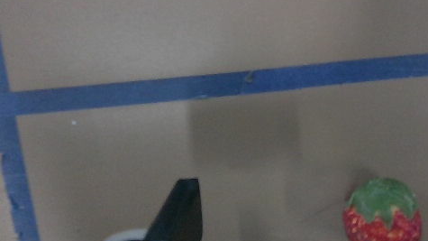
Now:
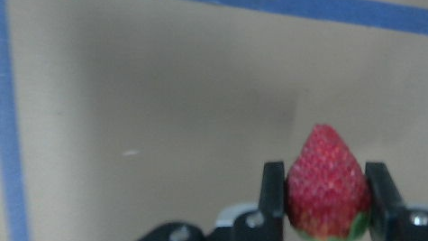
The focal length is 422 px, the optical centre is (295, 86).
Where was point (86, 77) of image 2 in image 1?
[101, 191]
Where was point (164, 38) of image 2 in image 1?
[164, 139]
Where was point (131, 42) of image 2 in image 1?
[135, 150]
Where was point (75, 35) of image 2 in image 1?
[85, 156]
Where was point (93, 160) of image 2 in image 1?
out of view
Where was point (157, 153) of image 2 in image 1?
out of view
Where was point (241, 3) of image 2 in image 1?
[224, 92]
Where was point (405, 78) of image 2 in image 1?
[386, 121]
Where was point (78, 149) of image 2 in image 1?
out of view
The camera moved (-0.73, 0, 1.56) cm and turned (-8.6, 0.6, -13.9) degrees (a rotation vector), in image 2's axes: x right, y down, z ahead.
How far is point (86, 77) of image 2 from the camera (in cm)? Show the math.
Match in image 1: (101, 191)
Lens distortion: small
With the camera's turn undone = (101, 191) rotated by (8.6, -0.6, 13.9) degrees = (87, 78)
Parallax in x = 87 - 86 = 1 px, too small to triangulate
Estimated depth ≈ 16.0 cm
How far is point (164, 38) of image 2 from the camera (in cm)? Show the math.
Match in image 1: (164, 139)
Lens distortion: small
With the camera's turn undone = (164, 139) rotated by (8.6, -0.6, 13.9) degrees = (158, 43)
Parallax in x = 158 - 164 = -6 px, too small to triangulate
Estimated depth ≈ 15.5 cm
